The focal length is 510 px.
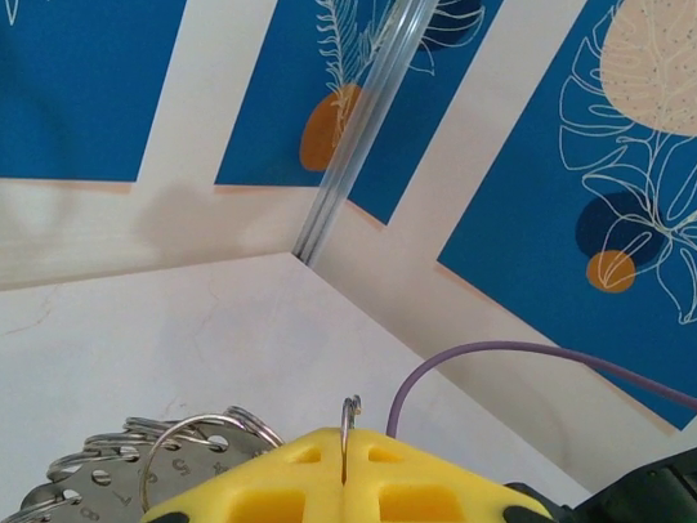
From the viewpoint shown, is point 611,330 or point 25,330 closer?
point 25,330

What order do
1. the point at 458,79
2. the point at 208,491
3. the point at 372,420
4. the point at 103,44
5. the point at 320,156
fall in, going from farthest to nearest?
the point at 320,156, the point at 458,79, the point at 372,420, the point at 103,44, the point at 208,491

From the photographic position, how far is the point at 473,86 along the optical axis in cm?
79.9

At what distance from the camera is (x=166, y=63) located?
0.564 m

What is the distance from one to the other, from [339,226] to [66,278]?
1.603ft

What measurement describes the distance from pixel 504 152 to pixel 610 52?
0.618ft

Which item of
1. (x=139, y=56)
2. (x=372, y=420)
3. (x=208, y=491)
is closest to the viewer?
(x=208, y=491)

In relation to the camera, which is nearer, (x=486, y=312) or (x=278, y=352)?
(x=278, y=352)

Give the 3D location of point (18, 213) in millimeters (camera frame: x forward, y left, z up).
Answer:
(527, 350, 51)

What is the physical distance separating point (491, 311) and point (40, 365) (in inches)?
24.65

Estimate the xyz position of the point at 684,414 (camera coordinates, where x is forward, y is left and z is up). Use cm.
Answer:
(68.1, -45.2, -20.5)

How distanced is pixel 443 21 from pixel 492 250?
37.5 cm

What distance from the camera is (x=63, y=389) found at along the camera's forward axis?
467 mm

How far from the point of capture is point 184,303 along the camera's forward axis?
666mm

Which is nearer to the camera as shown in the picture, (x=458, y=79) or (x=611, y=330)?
(x=611, y=330)

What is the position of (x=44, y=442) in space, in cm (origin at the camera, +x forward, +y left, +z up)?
(41.5, 25.5, -15.2)

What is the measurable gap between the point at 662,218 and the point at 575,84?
220 millimetres

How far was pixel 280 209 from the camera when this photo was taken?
2.885 feet

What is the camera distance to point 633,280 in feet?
2.302

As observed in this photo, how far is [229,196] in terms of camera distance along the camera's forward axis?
764 mm

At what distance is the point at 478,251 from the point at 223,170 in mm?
416

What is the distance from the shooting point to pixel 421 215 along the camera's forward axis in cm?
86.9

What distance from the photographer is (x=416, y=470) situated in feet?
0.242
